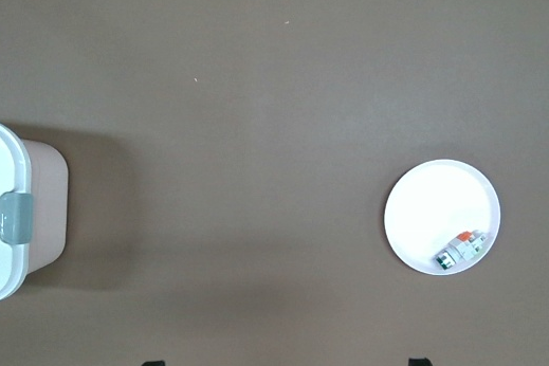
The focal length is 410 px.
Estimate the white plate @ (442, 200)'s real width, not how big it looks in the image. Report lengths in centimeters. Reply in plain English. In reality, the white plate @ (442, 200) is 18.4 cm wide.
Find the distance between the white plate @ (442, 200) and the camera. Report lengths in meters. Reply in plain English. Along the camera's viewing axis, the white plate @ (442, 200) is 0.656 m out.
